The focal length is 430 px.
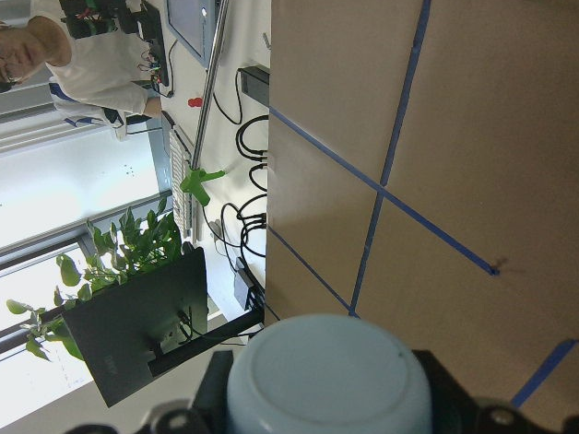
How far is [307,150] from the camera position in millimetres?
610

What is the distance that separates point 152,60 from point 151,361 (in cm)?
78.2

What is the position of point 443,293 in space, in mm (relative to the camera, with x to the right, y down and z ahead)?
(179, 89, 493)

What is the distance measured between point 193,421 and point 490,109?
0.352 meters

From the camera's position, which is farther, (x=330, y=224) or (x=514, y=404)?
(x=330, y=224)

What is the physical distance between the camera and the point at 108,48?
1.357 metres

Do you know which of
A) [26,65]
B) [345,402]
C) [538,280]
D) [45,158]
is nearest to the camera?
[345,402]

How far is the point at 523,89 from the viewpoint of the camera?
0.334m

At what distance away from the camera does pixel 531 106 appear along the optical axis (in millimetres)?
334

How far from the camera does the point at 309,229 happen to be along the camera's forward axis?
27.13 inches

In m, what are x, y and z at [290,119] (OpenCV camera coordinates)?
(0.002, -0.141, 0.614)

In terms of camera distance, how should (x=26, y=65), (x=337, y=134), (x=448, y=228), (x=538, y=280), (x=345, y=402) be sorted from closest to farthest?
(x=345, y=402), (x=538, y=280), (x=448, y=228), (x=337, y=134), (x=26, y=65)

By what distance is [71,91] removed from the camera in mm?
1414

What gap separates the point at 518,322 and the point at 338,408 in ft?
1.277

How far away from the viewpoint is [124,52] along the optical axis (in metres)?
1.394

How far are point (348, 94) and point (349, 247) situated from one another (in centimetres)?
22.2

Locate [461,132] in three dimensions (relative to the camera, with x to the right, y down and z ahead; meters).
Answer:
(0.160, -0.079, 0.394)

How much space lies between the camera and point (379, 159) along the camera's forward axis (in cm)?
49.6

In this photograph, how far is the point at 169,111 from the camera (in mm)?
1231

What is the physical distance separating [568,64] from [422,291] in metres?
0.301

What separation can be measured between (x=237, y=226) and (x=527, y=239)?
0.810 metres

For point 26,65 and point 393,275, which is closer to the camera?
point 393,275

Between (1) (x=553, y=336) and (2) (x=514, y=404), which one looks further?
(2) (x=514, y=404)
